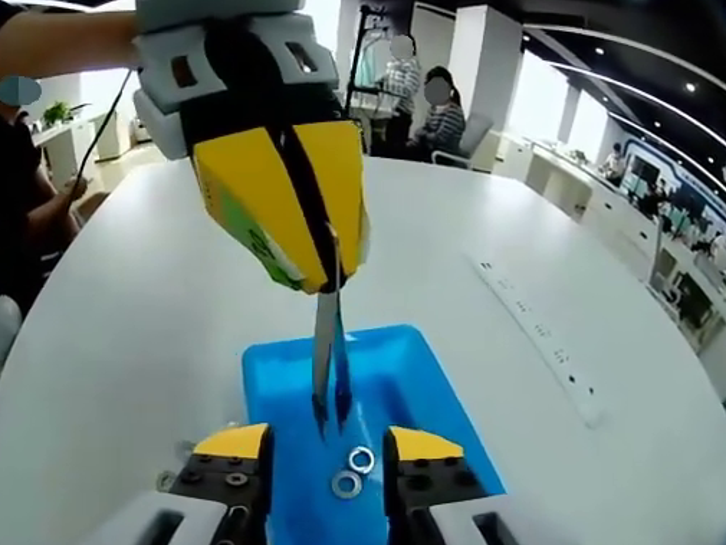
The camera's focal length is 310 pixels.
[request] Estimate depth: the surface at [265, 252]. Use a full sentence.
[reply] The distance between the lens and the surface at [265, 252] is 7.5 centimetres.
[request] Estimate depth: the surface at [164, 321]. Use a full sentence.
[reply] The distance between the lens and the surface at [164, 321] is 22.8 centimetres.
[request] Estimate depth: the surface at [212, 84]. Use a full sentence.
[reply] The distance between the lens and the surface at [212, 84] is 7.5 centimetres.
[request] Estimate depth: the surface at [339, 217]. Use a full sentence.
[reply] The distance between the lens and the surface at [339, 217] is 7.7 centimetres.
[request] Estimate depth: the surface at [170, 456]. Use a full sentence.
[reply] The distance between the lens and the surface at [170, 456] is 14.0 centimetres.
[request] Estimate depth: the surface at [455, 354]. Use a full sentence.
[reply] The distance between the lens and the surface at [455, 354] is 26.6 centimetres.
